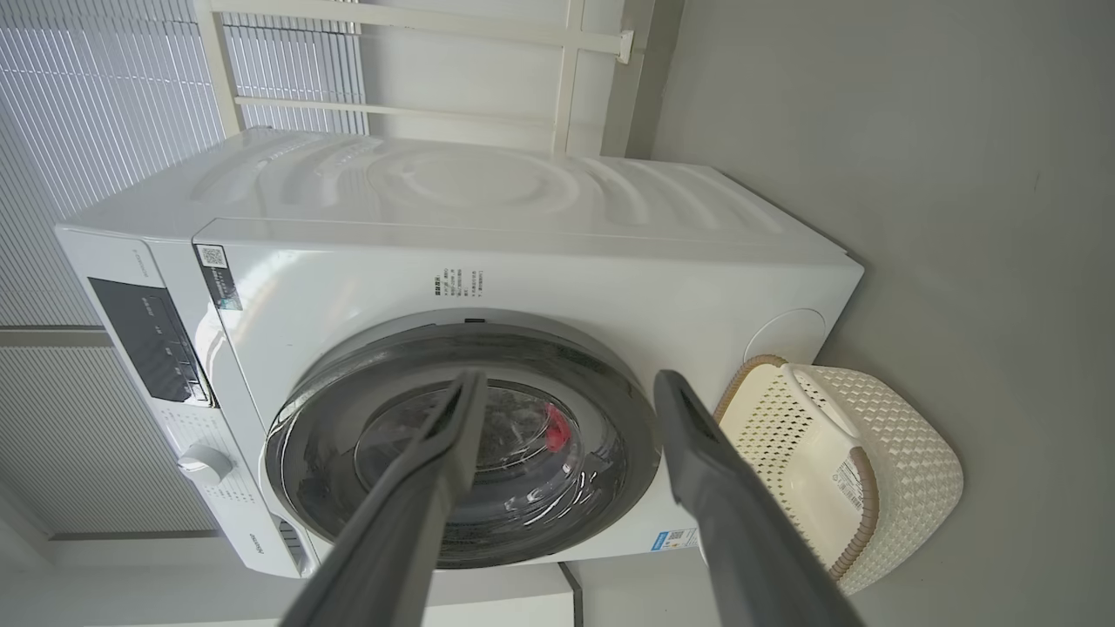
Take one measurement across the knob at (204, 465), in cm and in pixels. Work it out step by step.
Physical size ~ 5.5 cm
Opposite edges: (188, 449), (220, 481)
Apparent size = sqrt((220 - 188)**2 + (481 - 449)**2) = 45 px
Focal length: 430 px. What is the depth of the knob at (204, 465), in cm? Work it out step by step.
Depth = focal length * physical size / apparent size = 430 * 5.5 / 45 = 52.6 cm
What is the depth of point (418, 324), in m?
0.435
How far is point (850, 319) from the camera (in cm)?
54.8
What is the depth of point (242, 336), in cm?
43.8
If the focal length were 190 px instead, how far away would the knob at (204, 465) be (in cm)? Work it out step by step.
Depth = focal length * physical size / apparent size = 190 * 5.5 / 45 = 23.2 cm
